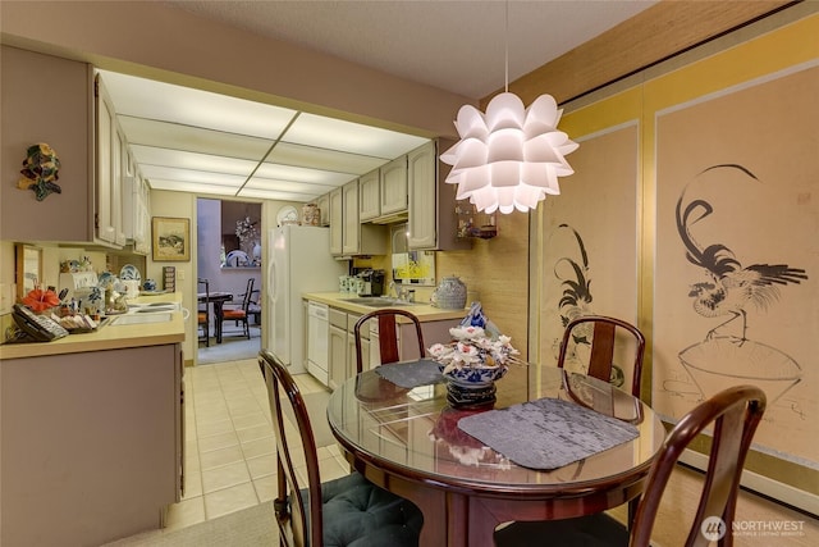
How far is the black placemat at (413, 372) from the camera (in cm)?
167.0
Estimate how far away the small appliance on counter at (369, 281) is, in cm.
412.5
